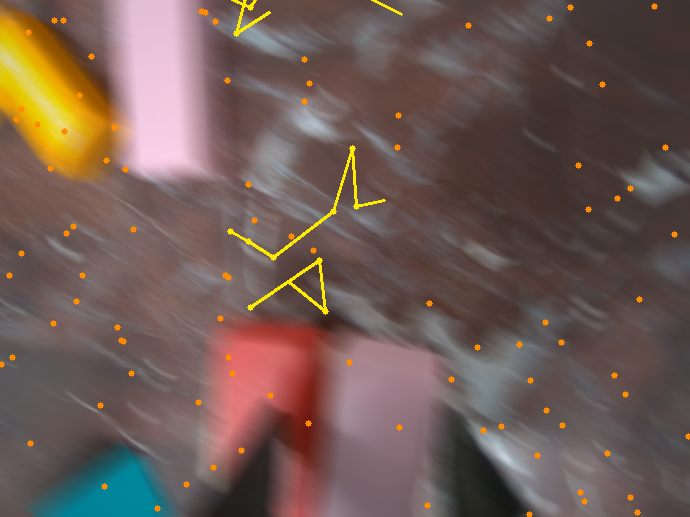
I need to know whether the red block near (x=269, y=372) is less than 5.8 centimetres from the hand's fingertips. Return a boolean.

True

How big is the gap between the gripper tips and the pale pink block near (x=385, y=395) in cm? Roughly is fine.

1 centimetre.

